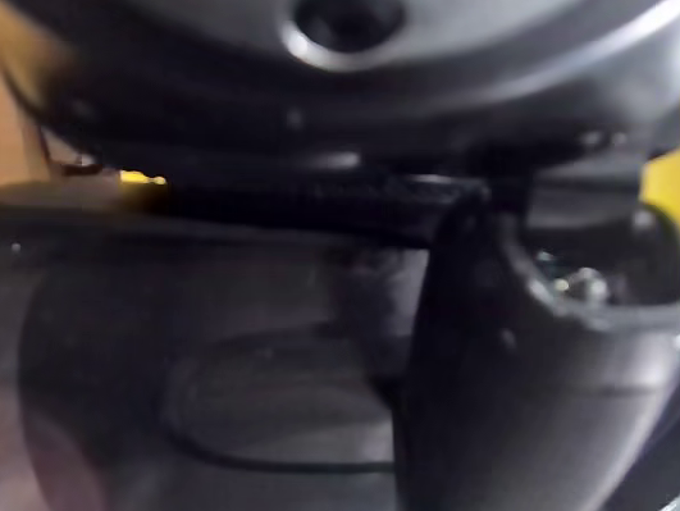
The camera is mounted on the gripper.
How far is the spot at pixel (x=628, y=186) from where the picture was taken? roughly 48 millimeters
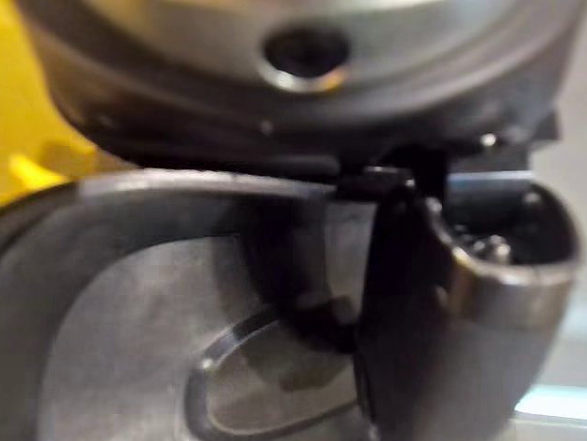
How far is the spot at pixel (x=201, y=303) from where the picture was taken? roughly 73 millimeters
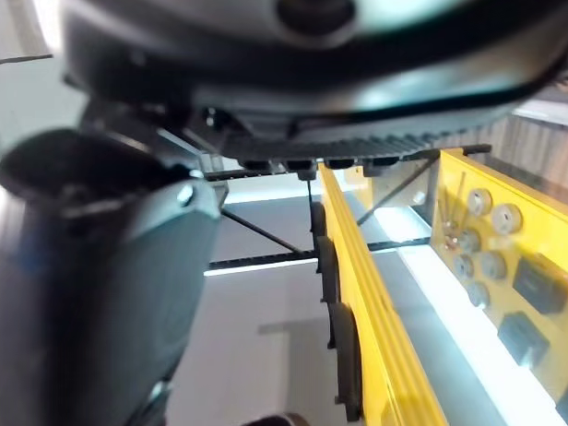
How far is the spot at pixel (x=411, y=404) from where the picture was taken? roughly 283 millimeters
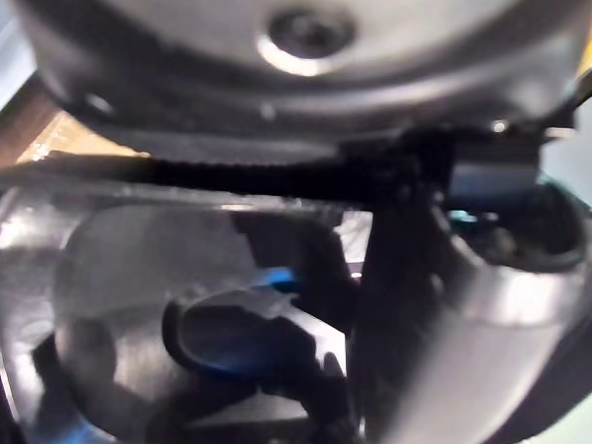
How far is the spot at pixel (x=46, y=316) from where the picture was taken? roughly 111 millimeters
